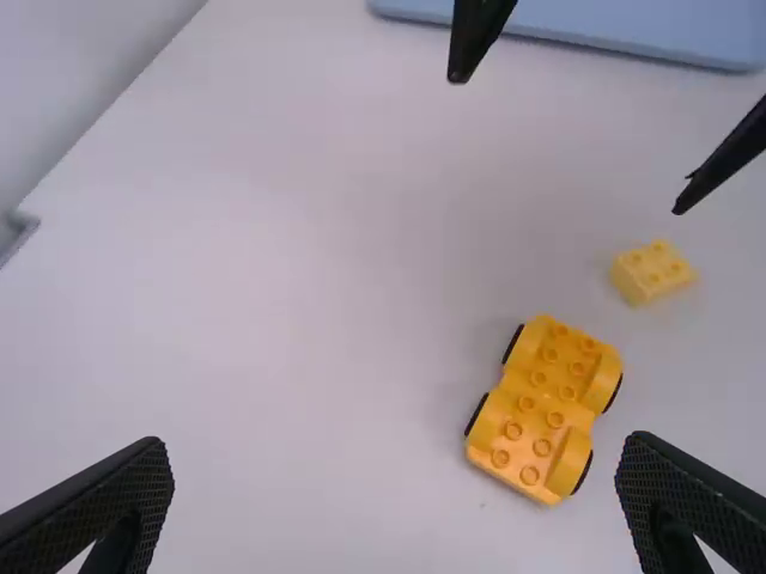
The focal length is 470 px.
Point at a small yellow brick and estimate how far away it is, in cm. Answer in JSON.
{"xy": [650, 272], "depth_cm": 28.4}
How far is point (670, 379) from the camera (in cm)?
27.3
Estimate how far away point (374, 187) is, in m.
0.358
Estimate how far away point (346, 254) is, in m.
0.329
